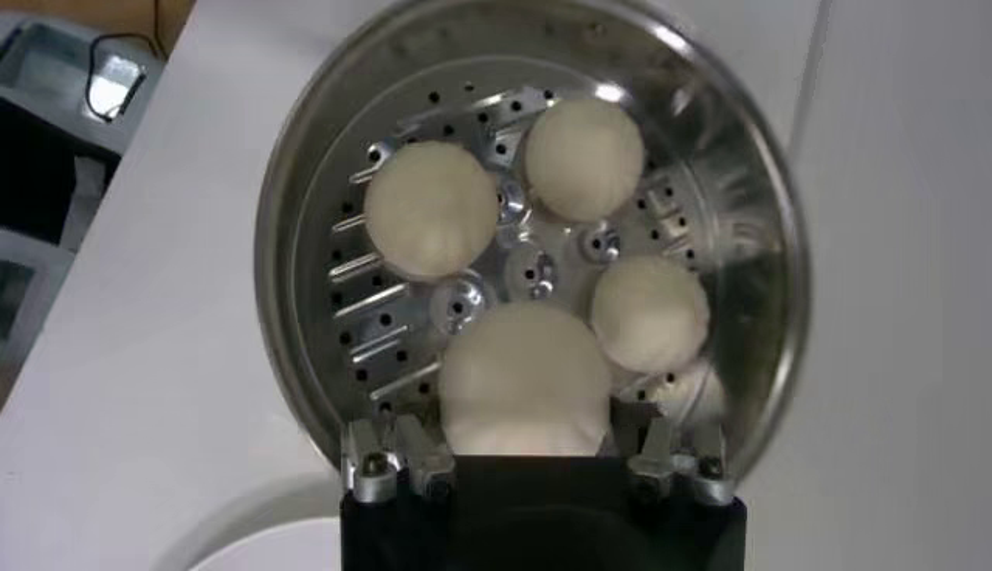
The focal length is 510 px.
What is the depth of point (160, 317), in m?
0.396
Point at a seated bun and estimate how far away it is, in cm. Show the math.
Location: (650, 312)
Edges: (590, 309), (709, 320)
Size in the image = √((709 - 590)² + (320 - 309)²) = 120 px
Physical size ≈ 6.9 cm
Distance from the camera = focal length × physical size / size in the image = 510 × 6.9 / 120 = 29.3 cm
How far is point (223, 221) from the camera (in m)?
0.414
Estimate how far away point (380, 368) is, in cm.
29.2
